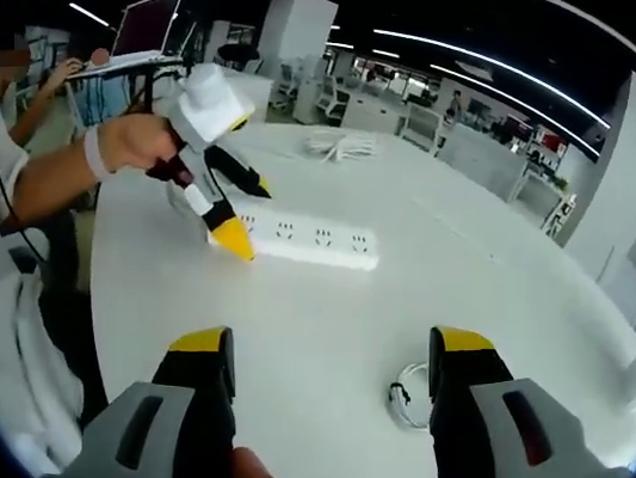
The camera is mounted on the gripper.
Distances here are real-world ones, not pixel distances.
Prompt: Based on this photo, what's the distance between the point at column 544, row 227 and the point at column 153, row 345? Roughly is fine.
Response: 244 centimeters

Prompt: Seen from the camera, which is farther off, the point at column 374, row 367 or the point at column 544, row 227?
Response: The point at column 544, row 227

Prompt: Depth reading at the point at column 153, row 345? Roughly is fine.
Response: 17 centimeters

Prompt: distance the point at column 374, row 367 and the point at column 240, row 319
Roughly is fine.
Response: 13 centimeters

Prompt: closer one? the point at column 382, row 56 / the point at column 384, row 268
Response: The point at column 384, row 268

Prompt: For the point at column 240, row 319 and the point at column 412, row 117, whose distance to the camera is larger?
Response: The point at column 412, row 117

